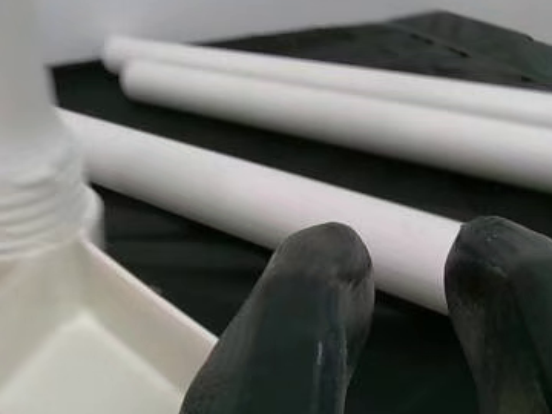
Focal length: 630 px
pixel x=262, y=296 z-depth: 75 millimeters
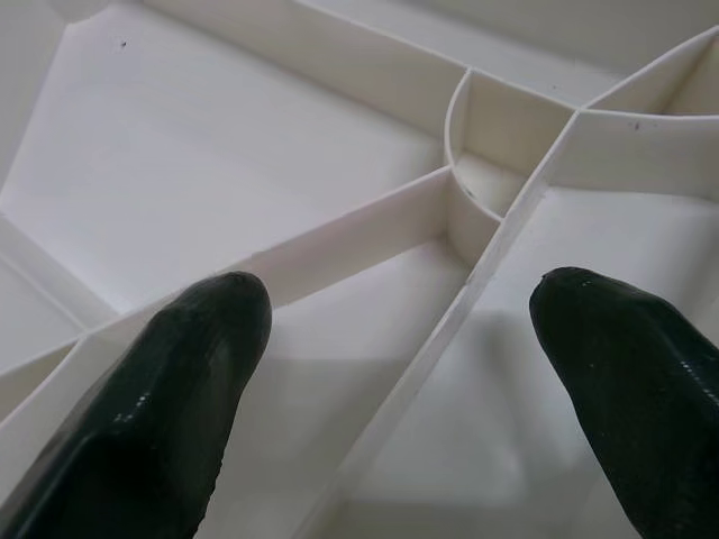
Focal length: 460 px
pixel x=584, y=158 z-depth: 118 millimeters
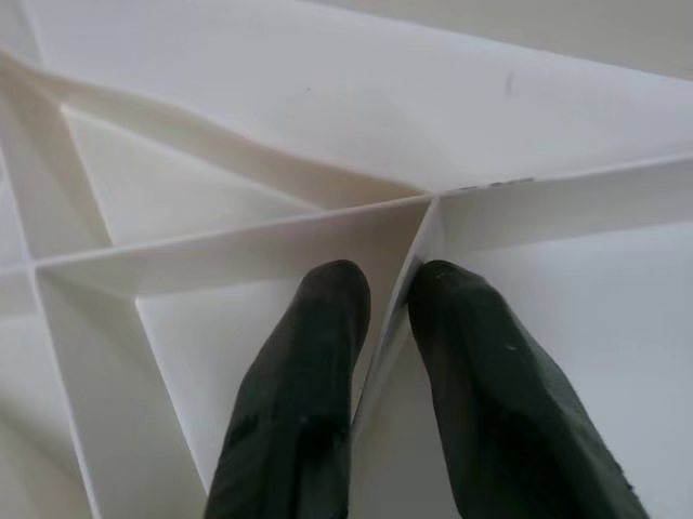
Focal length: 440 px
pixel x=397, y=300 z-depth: 92 millimeters
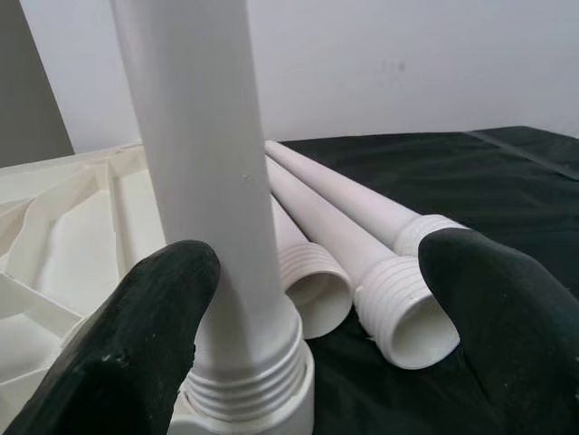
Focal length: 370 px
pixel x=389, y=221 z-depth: 262 millimeters
